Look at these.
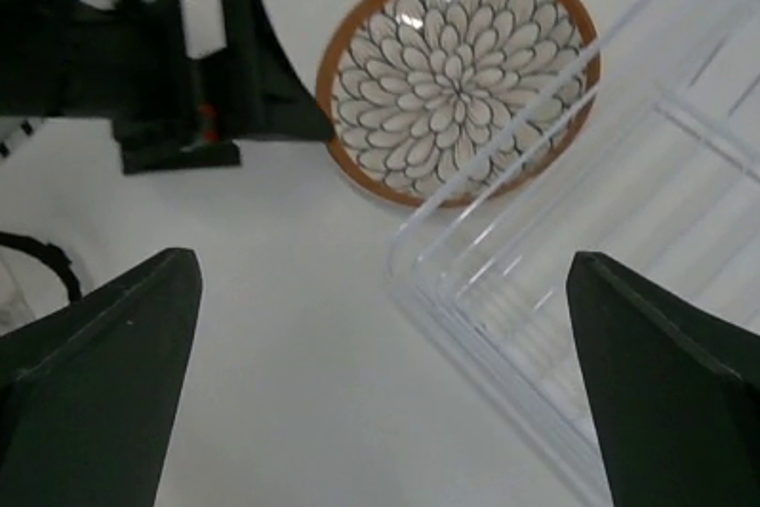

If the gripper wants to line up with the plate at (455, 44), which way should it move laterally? Right
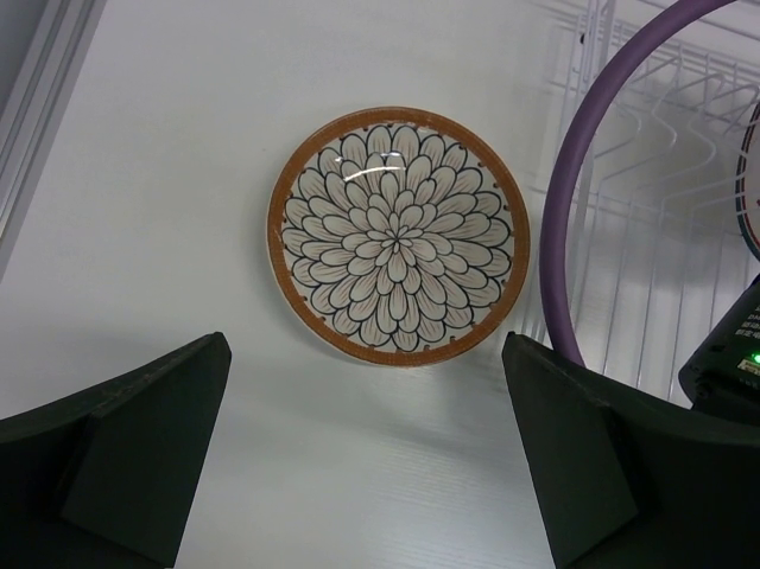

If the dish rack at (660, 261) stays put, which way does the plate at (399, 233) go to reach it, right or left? Right
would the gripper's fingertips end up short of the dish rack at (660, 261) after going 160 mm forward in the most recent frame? Yes
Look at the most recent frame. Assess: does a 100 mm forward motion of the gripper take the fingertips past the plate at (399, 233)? No
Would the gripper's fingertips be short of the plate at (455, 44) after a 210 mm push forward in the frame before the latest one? Yes
